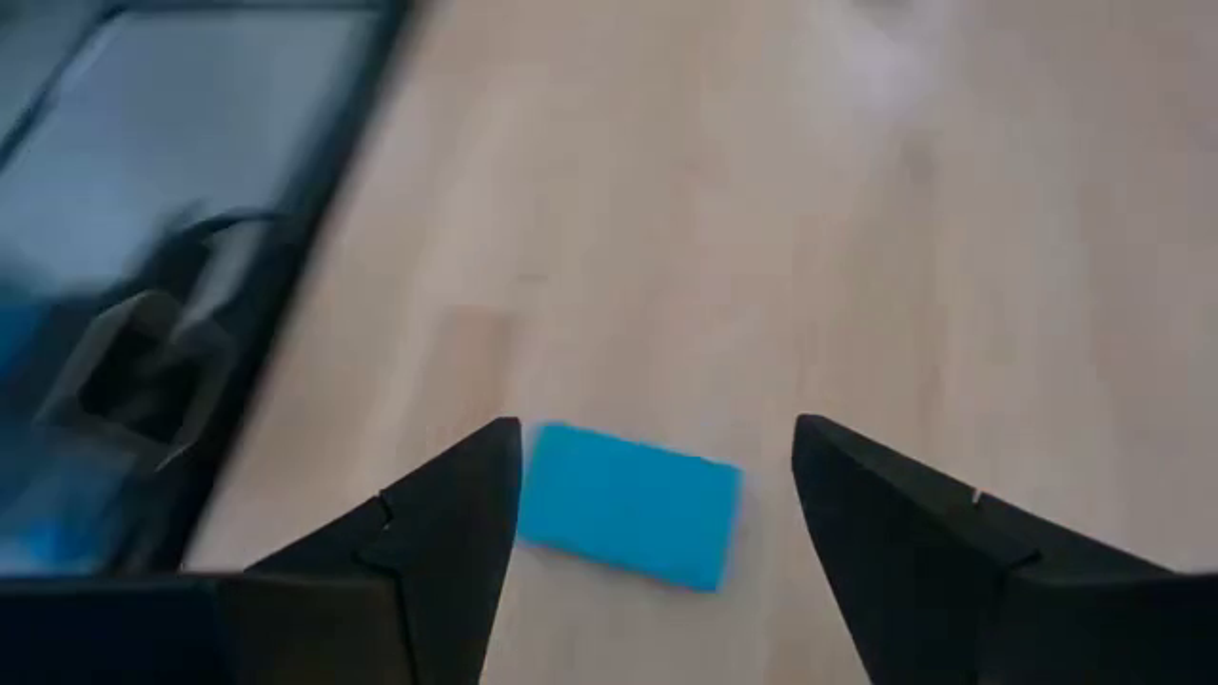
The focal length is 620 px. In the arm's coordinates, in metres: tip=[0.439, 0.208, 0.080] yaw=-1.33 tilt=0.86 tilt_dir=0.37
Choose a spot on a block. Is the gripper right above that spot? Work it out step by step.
Block: at (628, 505)
Going straight down, the gripper lands at: (681, 527)
Gap right in the picture ≈ -0.015 m
Gap up in the picture ≈ 0.006 m
Picture right, in the arm's axes = (cos(yaw), sin(yaw)) = (cos(-1.33), sin(-1.33)) = (0.238, -0.971)
Picture up, in the arm's axes = (-sin(yaw), cos(yaw)) = (0.971, 0.238)
Move = gap right * picture right + gap up * picture up = -0.015 * (0.238, -0.971) + 0.006 * (0.971, 0.238) = (0.002, 0.016) m
Goal = tip + move = (0.439, 0.208) + (0.002, 0.016) = (0.441, 0.224) m
Length of the move = sqrt(0.002^2 + 0.016^2) = 0.016 m
Lined up (within 0.02 m)? 0.016 < 0.02, so yes
